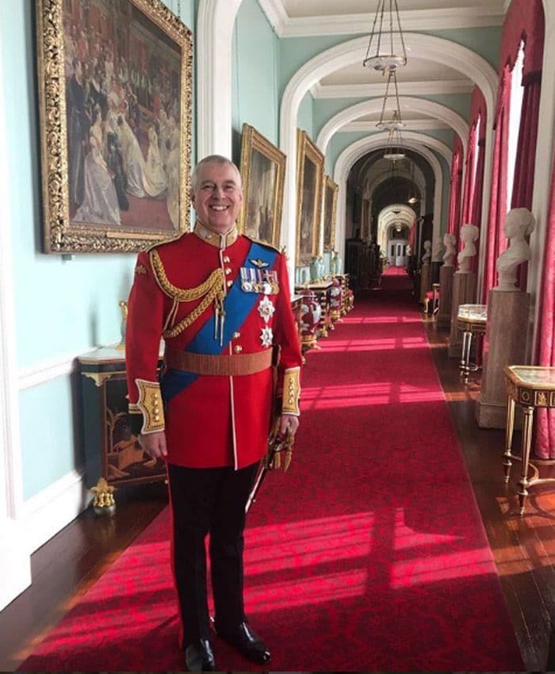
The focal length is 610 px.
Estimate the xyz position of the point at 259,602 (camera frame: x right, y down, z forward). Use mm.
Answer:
(-86, 1281, 2953)

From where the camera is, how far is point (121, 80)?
432cm

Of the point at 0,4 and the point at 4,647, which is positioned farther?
the point at 0,4

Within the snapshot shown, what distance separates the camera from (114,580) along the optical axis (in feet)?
10.3

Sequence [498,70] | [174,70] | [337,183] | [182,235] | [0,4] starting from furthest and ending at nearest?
[337,183] > [498,70] > [174,70] > [0,4] > [182,235]

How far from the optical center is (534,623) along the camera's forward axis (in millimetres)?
2793

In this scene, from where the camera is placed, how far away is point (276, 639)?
265 cm

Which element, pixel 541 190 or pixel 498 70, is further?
pixel 498 70

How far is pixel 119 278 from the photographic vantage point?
4.62 metres

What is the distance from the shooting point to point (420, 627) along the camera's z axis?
2.75 metres

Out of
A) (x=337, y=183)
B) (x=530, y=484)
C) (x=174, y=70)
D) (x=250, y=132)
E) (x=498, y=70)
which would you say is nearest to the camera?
(x=530, y=484)

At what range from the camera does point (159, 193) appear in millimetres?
4977

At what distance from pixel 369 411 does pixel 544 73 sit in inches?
144

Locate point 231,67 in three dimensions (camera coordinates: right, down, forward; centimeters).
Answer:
(-54, -320, 726)

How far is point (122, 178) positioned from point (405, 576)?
3.20 metres

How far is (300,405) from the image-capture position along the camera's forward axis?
22.0 ft

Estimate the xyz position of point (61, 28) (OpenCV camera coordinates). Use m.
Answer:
(-1.23, -1.76, 3.49)

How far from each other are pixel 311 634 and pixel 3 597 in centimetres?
147

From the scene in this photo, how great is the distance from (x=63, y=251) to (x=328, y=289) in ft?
34.8

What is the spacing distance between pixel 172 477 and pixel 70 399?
6.05 ft

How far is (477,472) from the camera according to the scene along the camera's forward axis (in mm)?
4805

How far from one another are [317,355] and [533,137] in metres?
5.04
